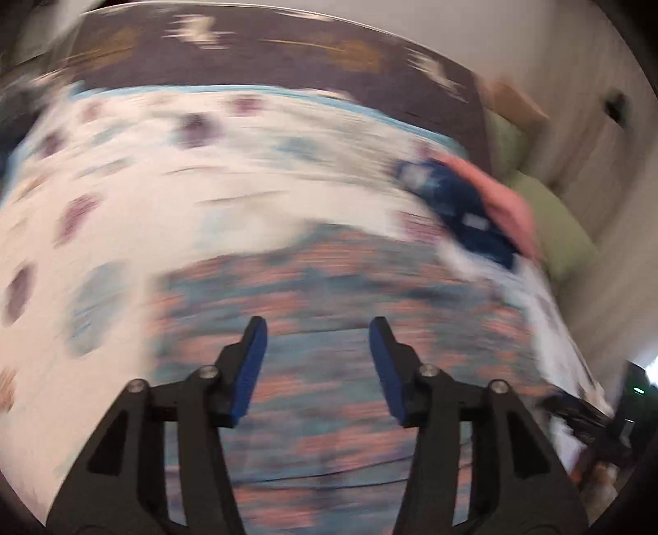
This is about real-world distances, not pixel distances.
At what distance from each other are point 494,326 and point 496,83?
1.24m

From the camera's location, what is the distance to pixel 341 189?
413 millimetres

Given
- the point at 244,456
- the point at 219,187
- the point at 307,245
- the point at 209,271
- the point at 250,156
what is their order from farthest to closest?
1. the point at 250,156
2. the point at 219,187
3. the point at 307,245
4. the point at 209,271
5. the point at 244,456

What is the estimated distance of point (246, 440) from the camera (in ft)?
0.44

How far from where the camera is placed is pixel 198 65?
0.58 meters

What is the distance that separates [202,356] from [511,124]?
154.3cm

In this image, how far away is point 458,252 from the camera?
1.173ft

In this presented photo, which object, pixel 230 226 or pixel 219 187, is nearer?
pixel 230 226

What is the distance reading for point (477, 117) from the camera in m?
0.82

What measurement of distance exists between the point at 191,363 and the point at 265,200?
0.774ft

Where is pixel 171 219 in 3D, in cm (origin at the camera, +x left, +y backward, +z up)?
(18.6, -27.6, 5.1)

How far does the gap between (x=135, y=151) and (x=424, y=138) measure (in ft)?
2.84

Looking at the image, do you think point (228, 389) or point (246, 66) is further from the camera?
point (246, 66)

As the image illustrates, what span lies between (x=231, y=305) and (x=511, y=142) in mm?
1451

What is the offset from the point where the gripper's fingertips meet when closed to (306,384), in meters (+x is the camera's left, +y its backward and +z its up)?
(0.009, -0.047, -0.061)

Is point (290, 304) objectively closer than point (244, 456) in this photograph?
No

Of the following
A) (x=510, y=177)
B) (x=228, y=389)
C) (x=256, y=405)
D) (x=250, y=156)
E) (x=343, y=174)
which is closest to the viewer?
(x=228, y=389)

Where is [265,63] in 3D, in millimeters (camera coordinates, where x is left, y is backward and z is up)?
(175, -628, 644)

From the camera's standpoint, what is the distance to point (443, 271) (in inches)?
11.66

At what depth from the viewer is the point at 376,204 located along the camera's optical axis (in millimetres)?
396

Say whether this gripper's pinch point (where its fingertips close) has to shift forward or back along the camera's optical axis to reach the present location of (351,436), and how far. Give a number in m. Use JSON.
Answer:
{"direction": "forward", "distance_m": 0.022}

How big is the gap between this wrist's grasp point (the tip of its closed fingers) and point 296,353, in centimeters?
7.8

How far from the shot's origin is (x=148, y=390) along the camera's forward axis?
6.1cm

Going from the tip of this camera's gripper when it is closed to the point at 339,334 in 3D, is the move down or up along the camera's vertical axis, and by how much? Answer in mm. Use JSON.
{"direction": "down", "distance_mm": 31}

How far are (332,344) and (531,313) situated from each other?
1.340 ft

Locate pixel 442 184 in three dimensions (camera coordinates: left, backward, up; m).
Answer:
(-0.213, -0.382, 0.129)

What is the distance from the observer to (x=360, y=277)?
25.9 centimetres
